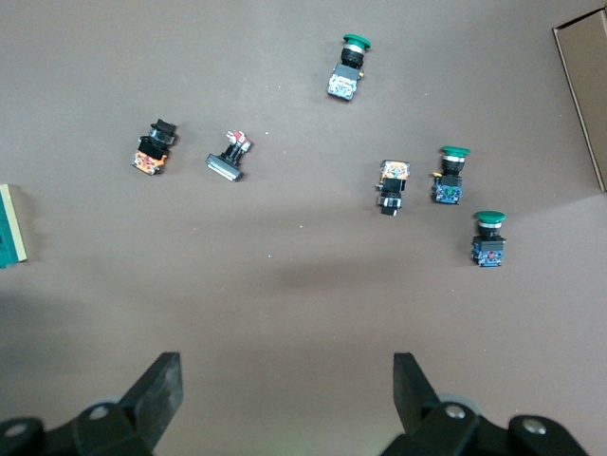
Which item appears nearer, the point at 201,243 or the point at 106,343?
the point at 201,243

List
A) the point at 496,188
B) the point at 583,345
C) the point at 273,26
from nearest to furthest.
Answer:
1. the point at 273,26
2. the point at 496,188
3. the point at 583,345

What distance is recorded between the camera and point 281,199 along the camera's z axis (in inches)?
21.51

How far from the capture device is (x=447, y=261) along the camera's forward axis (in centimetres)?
56.0

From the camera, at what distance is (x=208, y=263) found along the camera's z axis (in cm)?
57.2

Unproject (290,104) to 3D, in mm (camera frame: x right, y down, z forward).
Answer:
(-21, -175, 516)

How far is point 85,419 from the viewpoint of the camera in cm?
10.5

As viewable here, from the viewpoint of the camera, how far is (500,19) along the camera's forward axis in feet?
1.587

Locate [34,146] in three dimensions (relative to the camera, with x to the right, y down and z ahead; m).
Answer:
(-0.403, -0.123, 0.539)

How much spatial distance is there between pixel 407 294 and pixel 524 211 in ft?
0.691

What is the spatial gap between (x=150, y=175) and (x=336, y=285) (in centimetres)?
32.3

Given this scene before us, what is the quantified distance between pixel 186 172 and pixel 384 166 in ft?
0.943

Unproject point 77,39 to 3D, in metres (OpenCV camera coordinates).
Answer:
(-0.318, -0.264, 0.505)

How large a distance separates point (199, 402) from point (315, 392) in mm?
201

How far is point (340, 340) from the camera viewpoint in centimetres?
59.5

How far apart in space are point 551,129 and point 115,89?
62.1 centimetres

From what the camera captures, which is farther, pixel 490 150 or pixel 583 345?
pixel 583 345

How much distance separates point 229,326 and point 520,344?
0.470 meters

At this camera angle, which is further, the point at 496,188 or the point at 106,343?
the point at 106,343

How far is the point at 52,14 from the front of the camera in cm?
50.0

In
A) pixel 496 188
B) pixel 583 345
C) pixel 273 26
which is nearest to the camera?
pixel 273 26

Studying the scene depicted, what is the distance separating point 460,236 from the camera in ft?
1.805

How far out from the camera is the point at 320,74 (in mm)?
506
